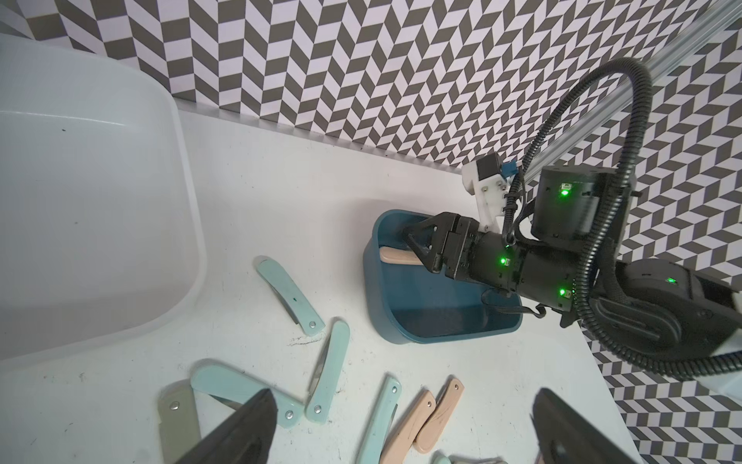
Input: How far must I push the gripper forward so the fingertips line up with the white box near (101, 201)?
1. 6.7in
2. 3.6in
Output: 1
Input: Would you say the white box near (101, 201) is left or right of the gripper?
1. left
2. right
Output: 1
